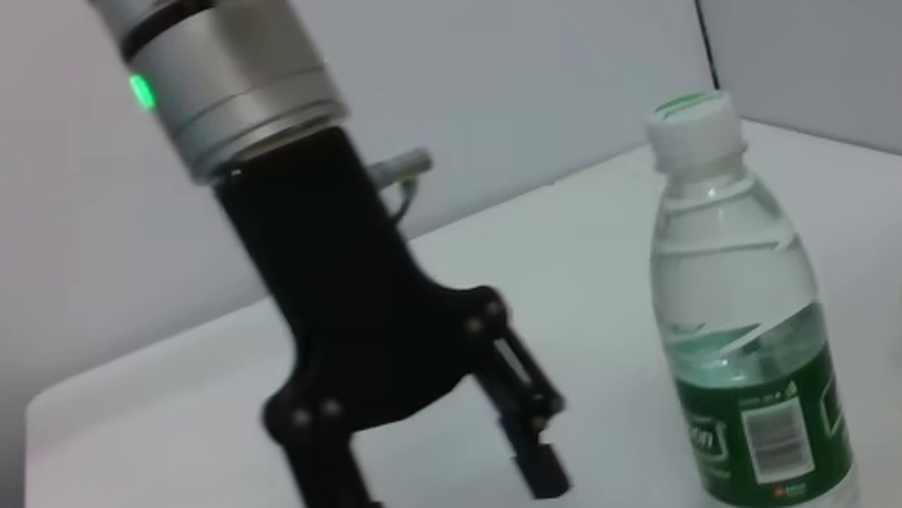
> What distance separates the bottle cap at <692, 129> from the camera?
0.384 m
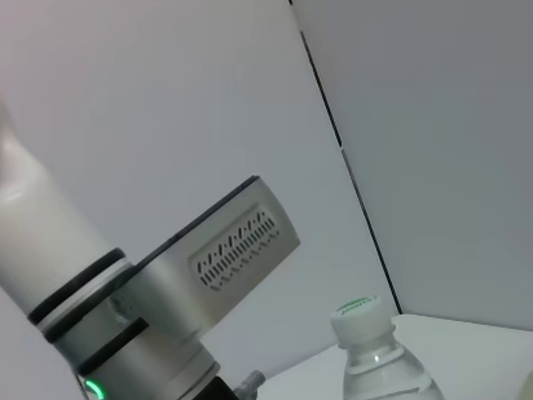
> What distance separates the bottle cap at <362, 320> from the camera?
0.418 m
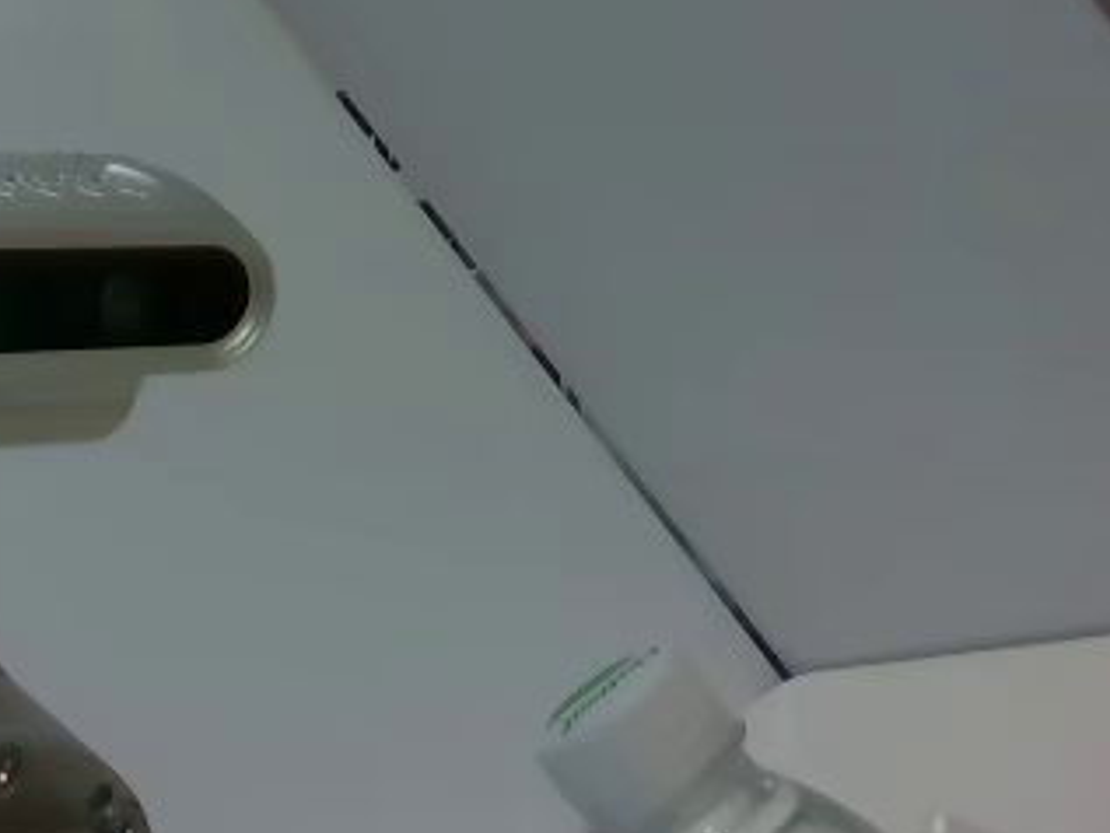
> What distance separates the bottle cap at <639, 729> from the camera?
0.361 m
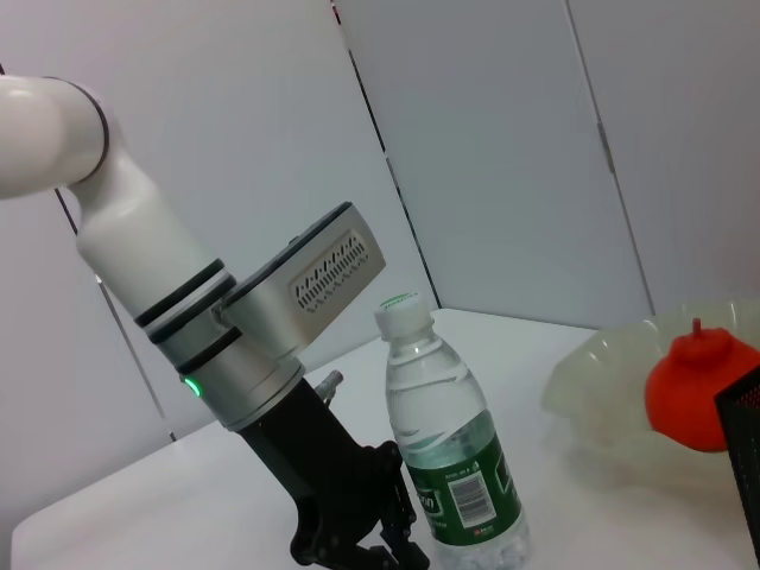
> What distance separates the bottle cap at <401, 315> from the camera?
0.416 m
